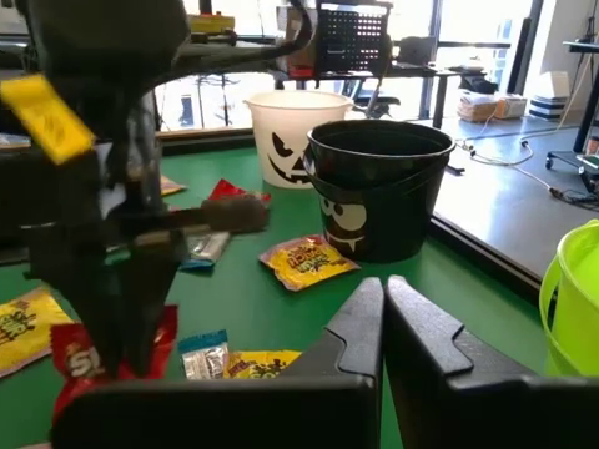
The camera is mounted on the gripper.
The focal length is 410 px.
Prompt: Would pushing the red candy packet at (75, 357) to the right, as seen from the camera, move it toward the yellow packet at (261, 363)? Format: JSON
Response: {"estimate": "yes"}

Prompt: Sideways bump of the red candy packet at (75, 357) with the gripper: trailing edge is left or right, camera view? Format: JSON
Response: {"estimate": "right"}

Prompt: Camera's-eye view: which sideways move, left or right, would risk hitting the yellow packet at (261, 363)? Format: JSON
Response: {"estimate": "left"}

